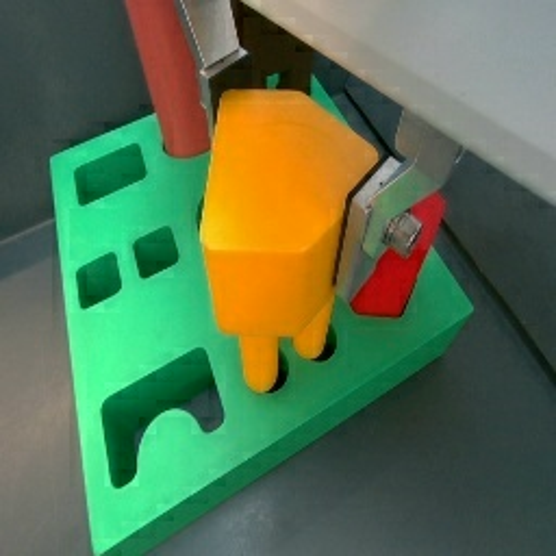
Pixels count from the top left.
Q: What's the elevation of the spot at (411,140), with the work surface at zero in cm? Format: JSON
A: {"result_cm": 16.5}
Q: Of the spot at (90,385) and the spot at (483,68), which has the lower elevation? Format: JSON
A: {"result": "spot at (90,385)"}
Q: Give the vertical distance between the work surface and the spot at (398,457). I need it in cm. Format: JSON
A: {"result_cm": 0.0}
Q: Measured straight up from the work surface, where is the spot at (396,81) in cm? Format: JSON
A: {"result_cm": 18.8}
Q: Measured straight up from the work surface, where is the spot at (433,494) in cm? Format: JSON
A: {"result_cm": 0.0}
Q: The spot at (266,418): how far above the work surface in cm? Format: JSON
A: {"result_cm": 5.0}
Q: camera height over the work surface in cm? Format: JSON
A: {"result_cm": 23.2}
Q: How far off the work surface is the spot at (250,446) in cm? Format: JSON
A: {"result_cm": 5.0}
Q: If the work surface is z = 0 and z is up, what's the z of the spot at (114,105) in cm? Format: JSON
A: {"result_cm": 5.0}
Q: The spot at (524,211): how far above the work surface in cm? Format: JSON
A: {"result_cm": 3.9}
